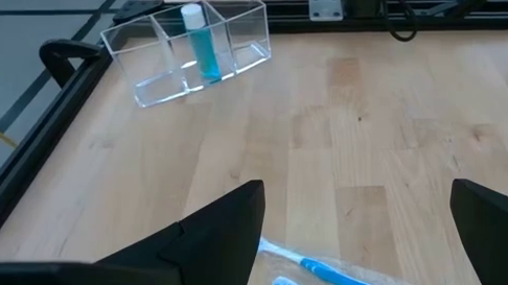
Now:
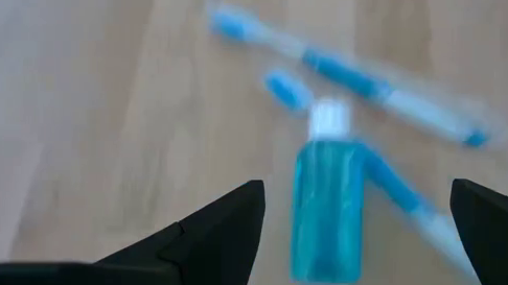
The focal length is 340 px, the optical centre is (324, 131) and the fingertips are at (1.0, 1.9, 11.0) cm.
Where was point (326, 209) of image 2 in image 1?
out of view
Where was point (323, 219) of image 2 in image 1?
out of view
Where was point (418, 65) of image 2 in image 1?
[389, 266]
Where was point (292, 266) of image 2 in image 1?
out of view
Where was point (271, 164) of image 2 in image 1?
out of view
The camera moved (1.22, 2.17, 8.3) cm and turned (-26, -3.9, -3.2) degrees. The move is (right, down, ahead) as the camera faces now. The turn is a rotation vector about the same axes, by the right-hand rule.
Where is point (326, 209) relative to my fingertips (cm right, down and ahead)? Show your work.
In image 1: out of view, so can't triangulate
Estimated depth: about 16.6 cm
Right of the camera = (x - centre x) * depth / focal length = (326 - 324) * 16.6 / 340 = 0.1 cm
Down from the camera = (y - centre y) * depth / focal length = (209 - 131) * 16.6 / 340 = 3.8 cm
Offset = (right, down, depth) - fingertips = (0.1, 3.8, 16.6) - (1.0, 1.9, 11.0) = (-0.9, 1.9, 5.6) cm
Between the fingers? no
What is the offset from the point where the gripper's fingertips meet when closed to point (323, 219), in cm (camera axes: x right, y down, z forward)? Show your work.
In image 1: out of view, so can't triangulate
Estimated depth: about 16.5 cm
Right of the camera = (x - centre x) * depth / focal length = (323 - 324) * 16.5 / 340 = 0.0 cm
Down from the camera = (y - centre y) * depth / focal length = (219 - 131) * 16.5 / 340 = 4.3 cm
Offset = (right, down, depth) - fingertips = (0.0, 4.3, 16.5) - (1.0, 1.9, 11.0) = (-1.0, 2.4, 5.5) cm
Between the fingers? no
